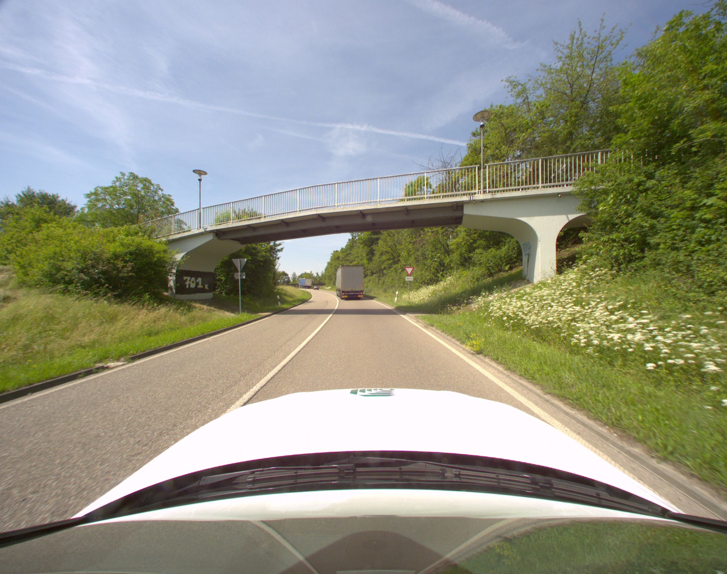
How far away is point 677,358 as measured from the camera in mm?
3663

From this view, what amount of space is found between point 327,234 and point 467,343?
1237 centimetres

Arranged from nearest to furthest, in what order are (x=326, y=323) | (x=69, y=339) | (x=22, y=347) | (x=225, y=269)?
1. (x=22, y=347)
2. (x=69, y=339)
3. (x=326, y=323)
4. (x=225, y=269)

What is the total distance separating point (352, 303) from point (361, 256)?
40.2 m

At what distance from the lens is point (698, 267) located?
17.0 ft

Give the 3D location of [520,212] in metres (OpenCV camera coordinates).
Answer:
(6.43, -3.04, 11.55)

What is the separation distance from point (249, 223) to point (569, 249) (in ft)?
59.3

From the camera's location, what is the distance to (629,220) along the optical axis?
281 inches

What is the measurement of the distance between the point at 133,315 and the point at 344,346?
28.4 feet

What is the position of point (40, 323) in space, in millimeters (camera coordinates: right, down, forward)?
(-9251, 1046, 7679)

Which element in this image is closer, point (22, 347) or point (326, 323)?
point (22, 347)

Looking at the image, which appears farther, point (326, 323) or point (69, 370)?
point (326, 323)

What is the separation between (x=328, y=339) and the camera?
8.06m

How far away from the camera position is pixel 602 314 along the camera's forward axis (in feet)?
19.0

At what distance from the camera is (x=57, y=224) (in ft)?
51.1

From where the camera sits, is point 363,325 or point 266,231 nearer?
point 363,325

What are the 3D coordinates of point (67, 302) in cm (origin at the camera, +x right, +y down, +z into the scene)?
(-1022, 59, 924)

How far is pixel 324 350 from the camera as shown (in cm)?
666

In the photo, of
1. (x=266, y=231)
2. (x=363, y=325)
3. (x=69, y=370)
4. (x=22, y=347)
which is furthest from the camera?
(x=266, y=231)

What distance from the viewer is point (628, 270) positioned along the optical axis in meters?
7.08

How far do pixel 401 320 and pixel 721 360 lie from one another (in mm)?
9150

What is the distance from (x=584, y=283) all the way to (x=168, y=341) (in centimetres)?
1206

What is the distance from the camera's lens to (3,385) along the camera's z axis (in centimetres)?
400
